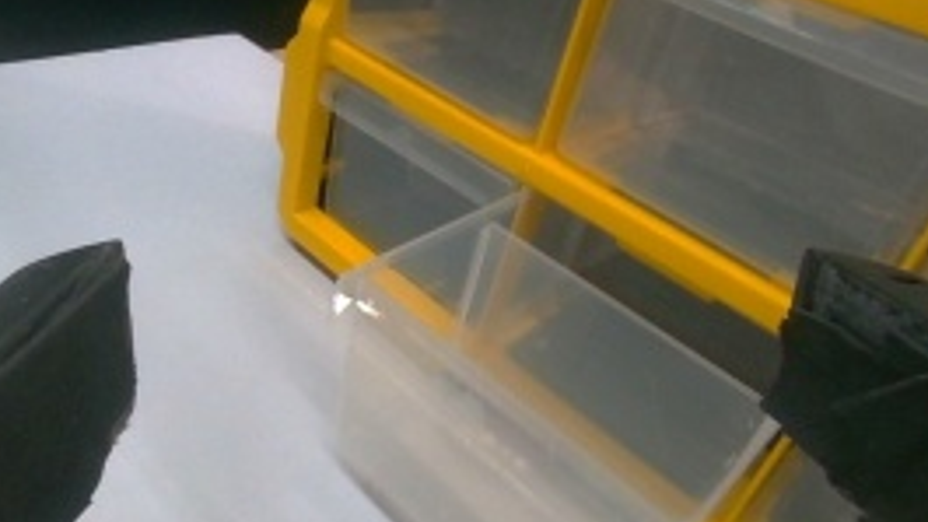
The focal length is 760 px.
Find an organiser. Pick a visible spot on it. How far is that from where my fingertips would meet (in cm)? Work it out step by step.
Where the fingertips would meet: pixel (437, 285), depth ≈ 11.2 cm
Organiser: pixel (779, 117), depth ≈ 22.7 cm
Ahead = object depth − fingertip depth = 22.7 − 11.2 = 11.5 cm
Right of the fingertips ≈ 11.2 cm
Down from the fingertips ≈ -4.3 cm
Total distance = √(ahead² + right² + down²) = √(11.5² + 11.2² + (-4.3)²) = 16.6 cm
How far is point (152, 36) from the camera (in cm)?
62.1
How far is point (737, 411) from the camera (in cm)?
23.2
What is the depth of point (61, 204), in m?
0.417
